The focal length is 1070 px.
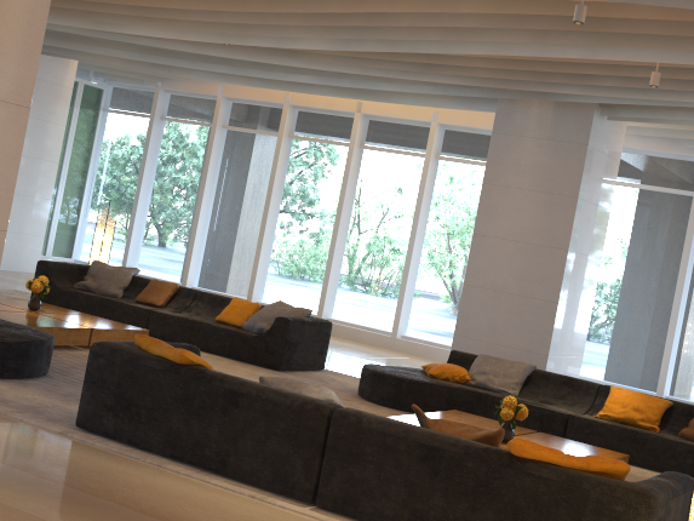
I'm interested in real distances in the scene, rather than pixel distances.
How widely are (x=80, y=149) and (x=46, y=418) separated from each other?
12835mm

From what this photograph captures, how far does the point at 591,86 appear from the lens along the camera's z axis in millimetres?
11160

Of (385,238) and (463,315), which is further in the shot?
(385,238)

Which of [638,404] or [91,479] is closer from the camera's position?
[91,479]

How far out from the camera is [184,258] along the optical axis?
18690mm

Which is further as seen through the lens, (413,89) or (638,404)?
(413,89)

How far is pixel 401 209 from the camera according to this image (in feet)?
54.3

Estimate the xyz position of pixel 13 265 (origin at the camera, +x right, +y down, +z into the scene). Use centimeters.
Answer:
(-537, 9, 1801)

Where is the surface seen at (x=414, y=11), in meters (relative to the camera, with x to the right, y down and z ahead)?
(0.64, -2.35, 10.11)

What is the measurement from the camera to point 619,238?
48.2ft

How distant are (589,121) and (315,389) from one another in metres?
6.94

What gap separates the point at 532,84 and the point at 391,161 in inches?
207

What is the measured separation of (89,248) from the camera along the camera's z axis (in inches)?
781

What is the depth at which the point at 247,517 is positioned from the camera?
570 centimetres

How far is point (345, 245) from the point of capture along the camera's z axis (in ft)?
55.9

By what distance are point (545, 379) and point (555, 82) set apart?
3.23 m

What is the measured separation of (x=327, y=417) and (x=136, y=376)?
1.41 metres

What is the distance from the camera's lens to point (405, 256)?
16.5m

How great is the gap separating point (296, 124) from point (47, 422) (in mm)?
11148

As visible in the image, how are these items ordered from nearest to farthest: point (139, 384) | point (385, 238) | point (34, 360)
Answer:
point (139, 384), point (34, 360), point (385, 238)

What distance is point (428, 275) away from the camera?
16218 millimetres

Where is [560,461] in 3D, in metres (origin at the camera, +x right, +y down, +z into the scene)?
(1.09, 1.02, 5.41)

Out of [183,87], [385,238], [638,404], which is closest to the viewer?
[638,404]
